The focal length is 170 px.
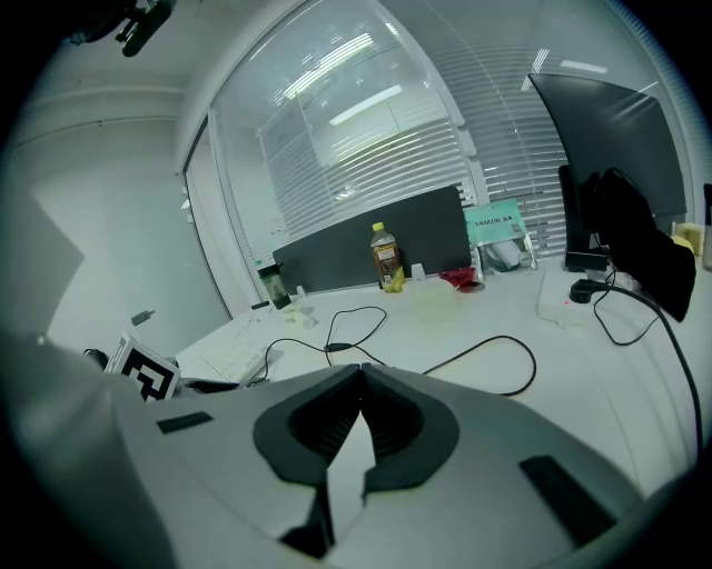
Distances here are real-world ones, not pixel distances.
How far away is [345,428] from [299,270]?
2.310 feet

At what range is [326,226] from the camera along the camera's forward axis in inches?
26.44

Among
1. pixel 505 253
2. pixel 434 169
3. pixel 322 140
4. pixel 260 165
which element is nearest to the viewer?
pixel 505 253

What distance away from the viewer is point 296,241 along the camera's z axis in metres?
0.671

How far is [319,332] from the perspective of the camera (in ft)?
1.292

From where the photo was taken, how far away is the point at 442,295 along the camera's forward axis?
0.281m

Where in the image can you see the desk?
(623,378)

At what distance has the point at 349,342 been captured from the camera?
0.320m

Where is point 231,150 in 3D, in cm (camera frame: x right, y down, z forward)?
(-83.2, -85.4, 76.7)

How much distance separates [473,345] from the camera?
0.209 m

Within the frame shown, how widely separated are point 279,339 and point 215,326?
1.608m

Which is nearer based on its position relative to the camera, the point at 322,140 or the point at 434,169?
the point at 434,169

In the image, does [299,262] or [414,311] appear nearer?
[414,311]

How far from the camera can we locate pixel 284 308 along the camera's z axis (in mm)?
694

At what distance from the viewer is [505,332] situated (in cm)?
19.9

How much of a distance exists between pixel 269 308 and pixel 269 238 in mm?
380

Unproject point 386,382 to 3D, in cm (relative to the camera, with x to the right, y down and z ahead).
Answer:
(1.4, 5.2, 7.8)

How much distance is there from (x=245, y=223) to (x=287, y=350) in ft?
3.096
